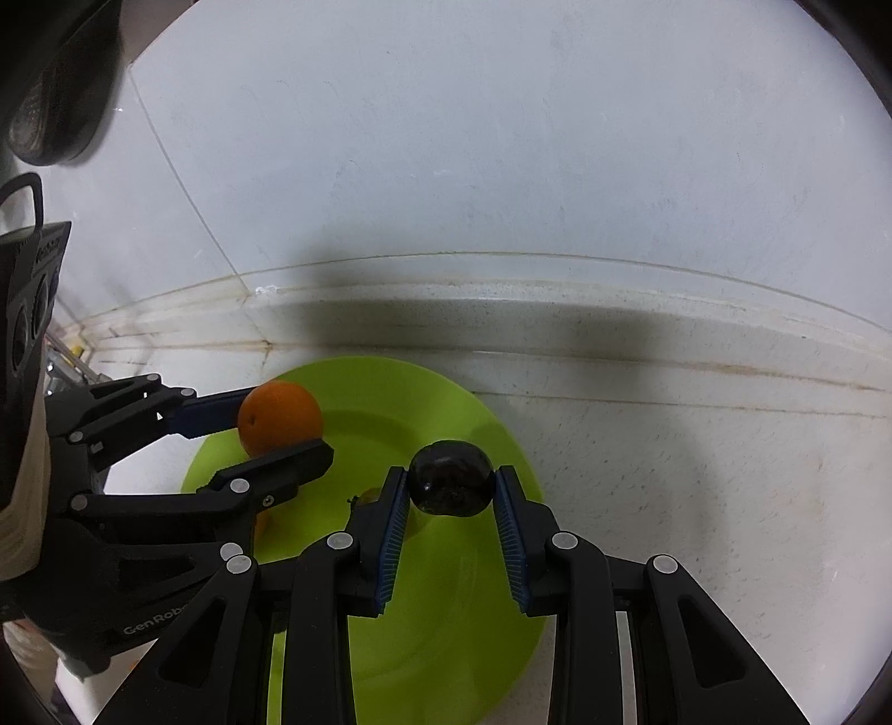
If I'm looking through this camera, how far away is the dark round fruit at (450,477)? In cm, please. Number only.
11.0

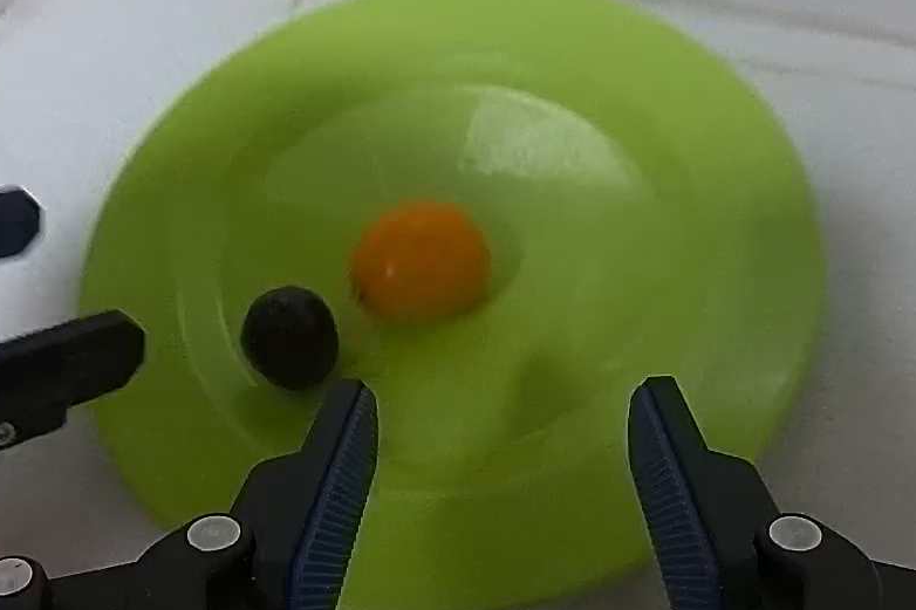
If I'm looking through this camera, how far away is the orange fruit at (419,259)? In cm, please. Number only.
18.7

